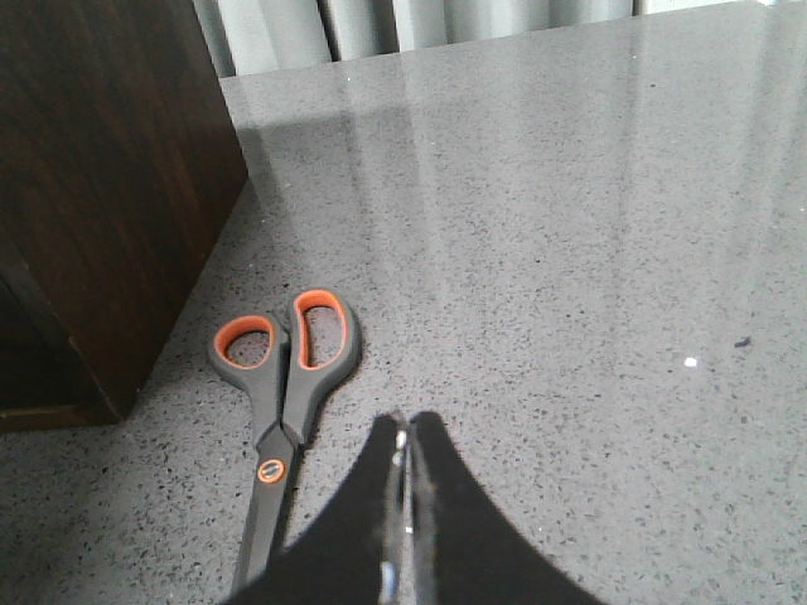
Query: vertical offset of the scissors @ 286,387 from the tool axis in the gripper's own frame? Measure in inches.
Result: down: 3.0
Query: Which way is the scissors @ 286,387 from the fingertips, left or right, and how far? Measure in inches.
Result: left: 2.2
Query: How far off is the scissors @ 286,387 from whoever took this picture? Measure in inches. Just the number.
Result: 11.6
